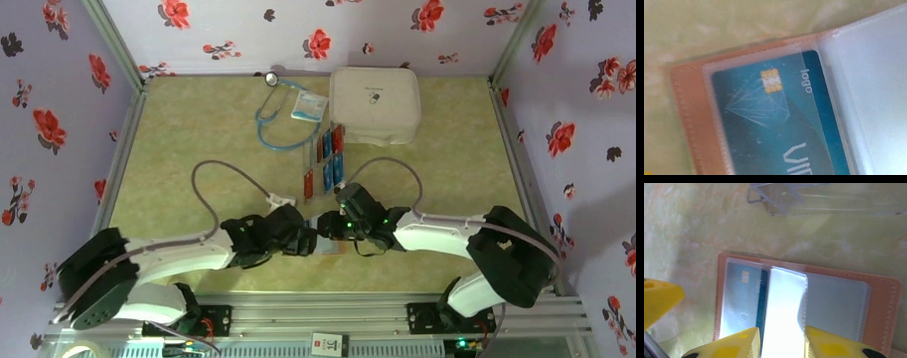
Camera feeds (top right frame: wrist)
To line up with the tan card holder at pixel (692, 147), the gripper must shift left.
The distance from the fingertips to the blue VIP credit card at pixel (790, 148) is 2.7 centimetres.
The tan card holder at pixel (692, 147) lies at roughly 11.8 centimetres from the camera.
